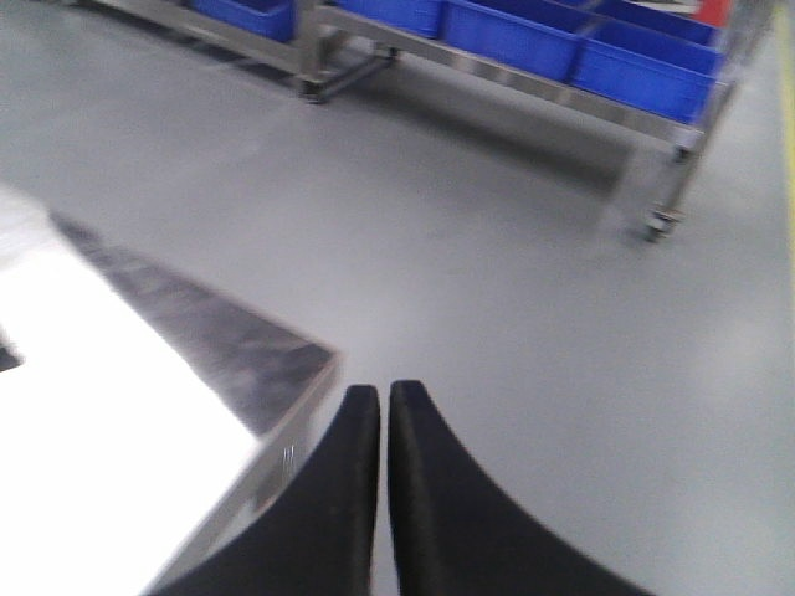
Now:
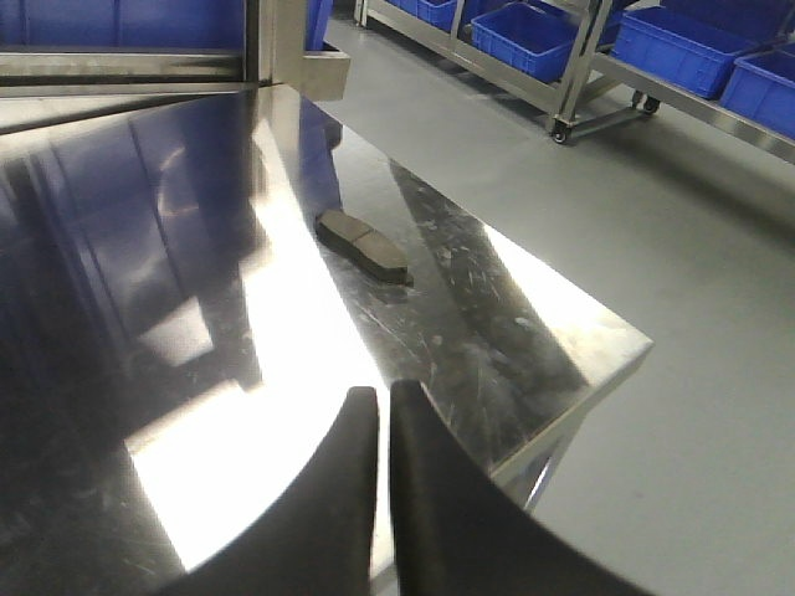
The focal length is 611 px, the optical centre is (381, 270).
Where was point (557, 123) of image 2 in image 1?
[304, 83]
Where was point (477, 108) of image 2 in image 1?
[221, 80]
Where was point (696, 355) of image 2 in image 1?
[472, 288]
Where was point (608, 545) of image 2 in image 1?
hidden
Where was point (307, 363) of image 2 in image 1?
out of view
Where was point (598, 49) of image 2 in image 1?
[321, 0]
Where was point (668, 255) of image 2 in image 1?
[434, 196]
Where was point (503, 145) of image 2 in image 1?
[256, 115]
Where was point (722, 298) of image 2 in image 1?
[486, 227]
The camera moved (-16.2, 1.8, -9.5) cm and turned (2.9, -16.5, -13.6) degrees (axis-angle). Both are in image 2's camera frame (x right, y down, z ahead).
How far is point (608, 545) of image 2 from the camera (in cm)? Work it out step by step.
In image 1: hidden, so can't triangulate
Depth ≈ 127.1 cm
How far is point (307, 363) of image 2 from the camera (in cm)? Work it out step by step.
In image 1: out of view, so can't triangulate
Depth ≈ 43.7 cm
